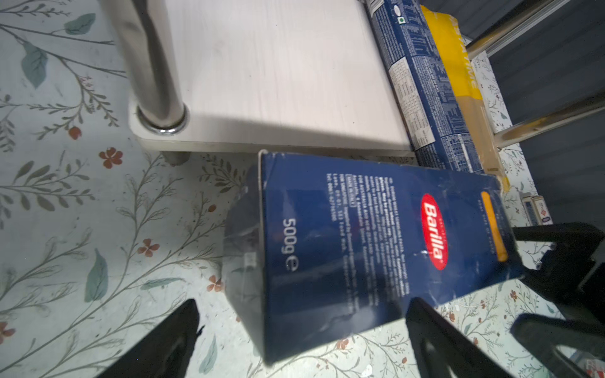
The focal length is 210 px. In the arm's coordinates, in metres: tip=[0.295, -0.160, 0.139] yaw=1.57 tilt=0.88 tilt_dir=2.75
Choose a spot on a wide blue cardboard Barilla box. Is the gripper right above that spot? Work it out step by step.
Wide blue cardboard Barilla box: pixel (349, 237)
Where the gripper would land: (302, 308)
Offset right in the picture ≈ 0.015 m
Offset up in the picture ≈ 0.028 m
Picture right, in the arm's axes = (cos(yaw), sin(yaw)) = (cos(1.57), sin(1.57)) = (0.001, 1.000)
Picture up, in the arm's axes = (-sin(yaw), cos(yaw)) = (-1.000, 0.001)
Move = offset right * picture right + offset up * picture up = 0.015 * (0.001, 1.000) + 0.028 * (-1.000, 0.001) = (-0.028, 0.015) m
New position = tip + move = (0.295, -0.160) + (-0.028, 0.015) = (0.267, -0.145) m
Distance to move = sqrt((-0.028)^2 + 0.015^2) = 0.032 m
Lined up (within 0.02 m)? 0.032 >= 0.02, so no
